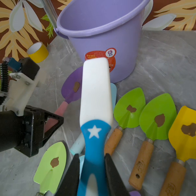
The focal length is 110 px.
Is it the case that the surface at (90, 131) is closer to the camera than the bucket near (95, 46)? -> Yes
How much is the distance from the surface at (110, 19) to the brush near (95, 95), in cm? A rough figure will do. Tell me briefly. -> About 31 centimetres apart.
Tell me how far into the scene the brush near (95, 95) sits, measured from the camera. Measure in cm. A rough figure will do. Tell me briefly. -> 12 centimetres or so.
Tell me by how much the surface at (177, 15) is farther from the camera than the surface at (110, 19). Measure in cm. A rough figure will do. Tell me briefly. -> Roughly 6 centimetres.
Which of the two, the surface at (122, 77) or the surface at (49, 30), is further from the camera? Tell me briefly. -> The surface at (49, 30) lies farther out.
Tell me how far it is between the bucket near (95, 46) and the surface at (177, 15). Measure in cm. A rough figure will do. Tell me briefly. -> Estimated: 36 centimetres.
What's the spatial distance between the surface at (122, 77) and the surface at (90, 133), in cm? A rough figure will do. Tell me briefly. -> Roughly 26 centimetres.
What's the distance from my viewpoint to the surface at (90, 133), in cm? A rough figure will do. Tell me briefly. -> Roughly 9 centimetres.
